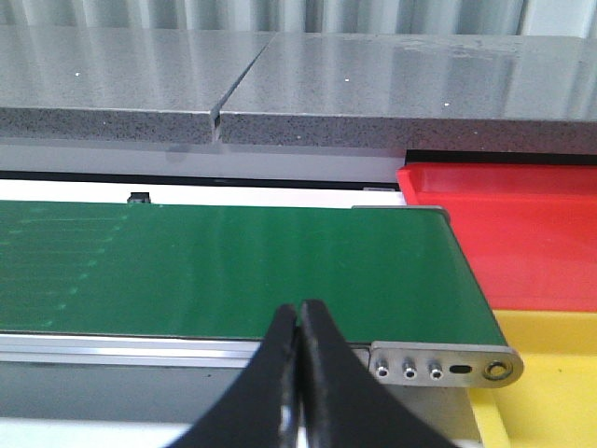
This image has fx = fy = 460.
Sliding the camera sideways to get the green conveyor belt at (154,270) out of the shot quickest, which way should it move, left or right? right
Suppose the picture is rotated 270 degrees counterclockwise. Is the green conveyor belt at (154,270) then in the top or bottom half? top
